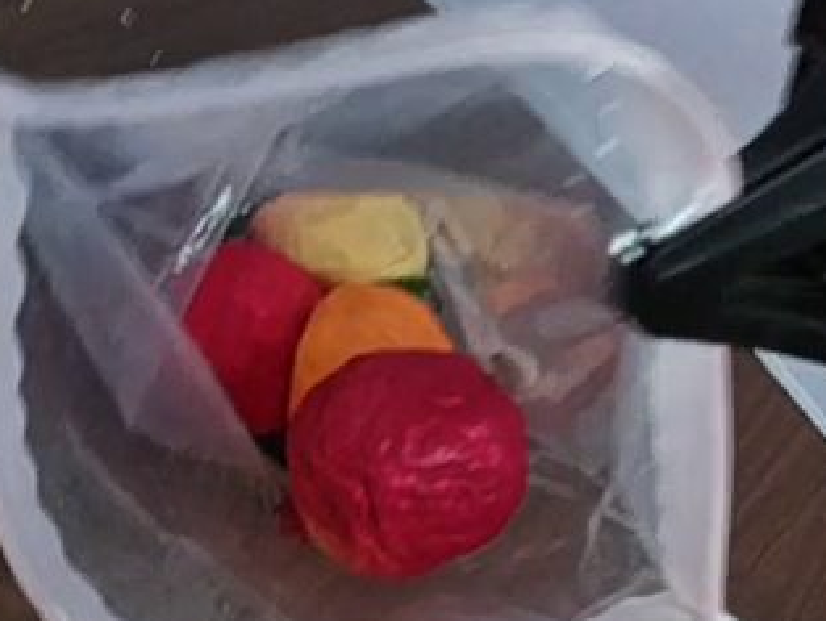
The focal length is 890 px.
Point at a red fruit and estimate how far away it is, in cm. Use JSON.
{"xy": [256, 296], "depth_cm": 31.8}
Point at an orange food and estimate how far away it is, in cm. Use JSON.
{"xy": [361, 319], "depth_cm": 31.2}
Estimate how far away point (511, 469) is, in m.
0.263
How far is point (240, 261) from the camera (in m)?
0.324
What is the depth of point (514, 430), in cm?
26.8
